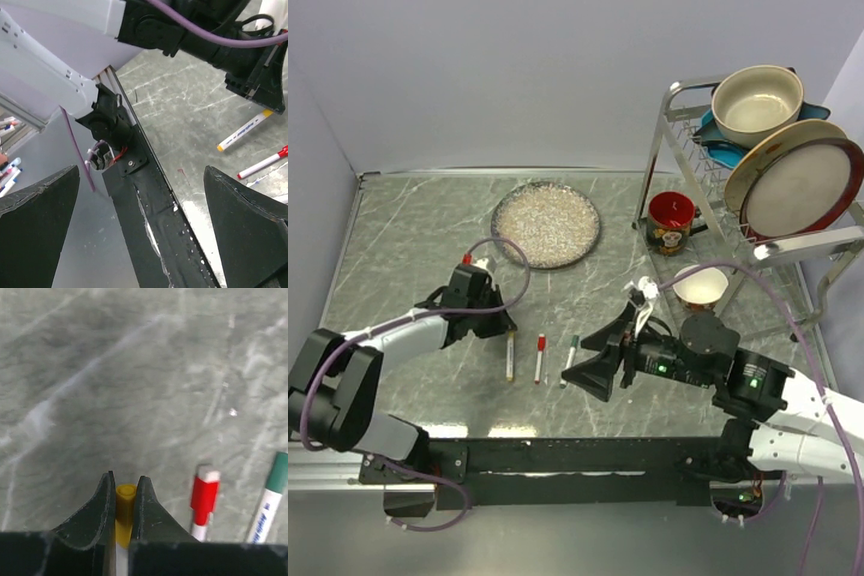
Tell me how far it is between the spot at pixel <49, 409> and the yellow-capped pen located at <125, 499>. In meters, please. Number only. 0.06
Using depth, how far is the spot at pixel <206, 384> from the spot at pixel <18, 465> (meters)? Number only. 0.11
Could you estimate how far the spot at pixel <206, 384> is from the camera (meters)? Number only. 0.18
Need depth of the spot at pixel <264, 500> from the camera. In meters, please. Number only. 0.23
